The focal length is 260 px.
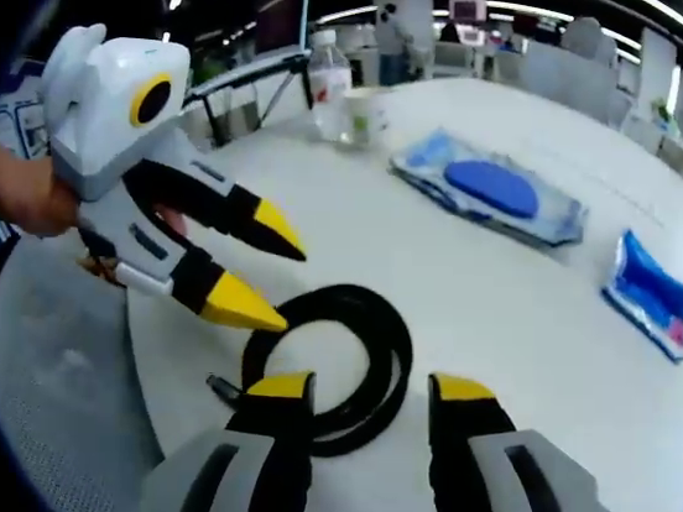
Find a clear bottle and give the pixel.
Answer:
(328,82)

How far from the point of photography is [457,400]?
79 millimetres

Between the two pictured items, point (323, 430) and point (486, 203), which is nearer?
point (323, 430)

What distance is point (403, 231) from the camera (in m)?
0.22

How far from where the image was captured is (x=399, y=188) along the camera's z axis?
263mm

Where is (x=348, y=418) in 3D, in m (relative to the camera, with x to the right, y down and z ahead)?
(0.002, 0.087, 0.122)

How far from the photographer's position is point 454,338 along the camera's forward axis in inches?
5.75

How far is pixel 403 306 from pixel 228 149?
1.534 feet

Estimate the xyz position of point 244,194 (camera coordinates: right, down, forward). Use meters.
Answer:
(-0.064, -0.040, 0.160)

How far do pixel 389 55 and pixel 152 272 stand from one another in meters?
3.65

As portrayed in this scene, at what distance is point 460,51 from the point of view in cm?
175.7

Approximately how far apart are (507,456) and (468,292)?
0.13 meters

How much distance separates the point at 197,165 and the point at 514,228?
0.25 metres

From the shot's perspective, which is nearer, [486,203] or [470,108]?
[486,203]

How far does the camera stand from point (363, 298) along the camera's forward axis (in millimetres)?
171

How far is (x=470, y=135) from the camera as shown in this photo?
347 millimetres

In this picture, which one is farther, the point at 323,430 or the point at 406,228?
the point at 406,228

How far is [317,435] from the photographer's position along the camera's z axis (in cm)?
11.9
